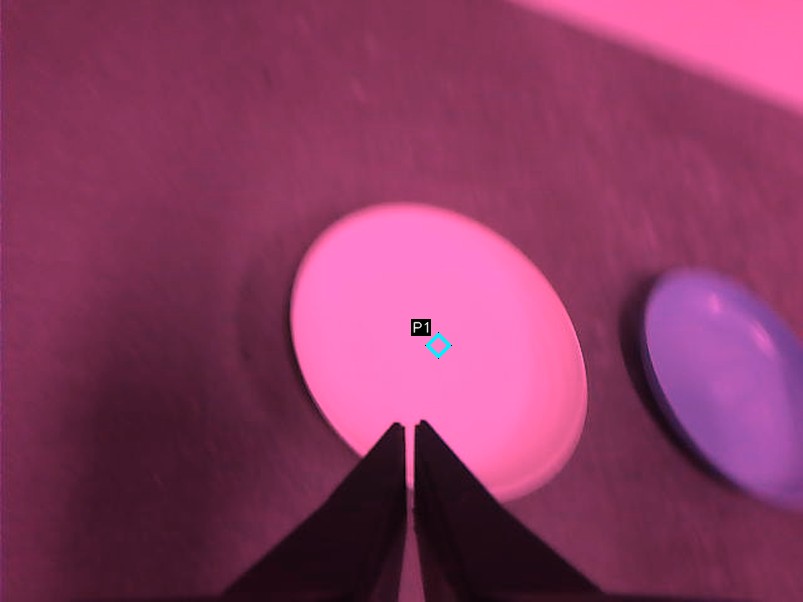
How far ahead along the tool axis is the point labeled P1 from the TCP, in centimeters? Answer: Around 24 cm to go.
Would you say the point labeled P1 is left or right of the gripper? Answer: My answer: right.
